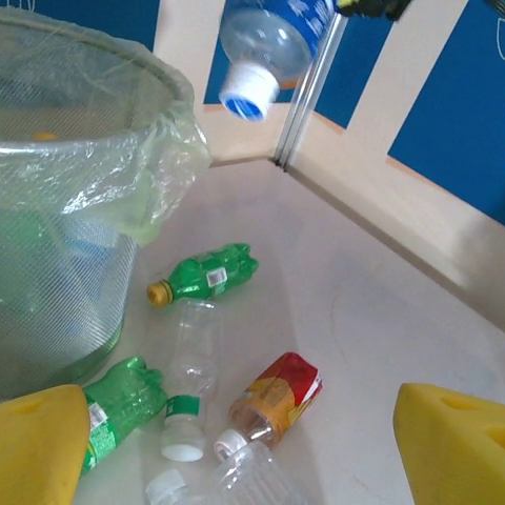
### What is the fingertip distance to the yellow cap located at <160, 294>?
about 41.1 cm

### What is the fingertip distance to the green bottle located at <202, 278>?
about 42.6 cm

### What is the fingertip distance to the blue label located at <309, 16>?
about 22.4 cm

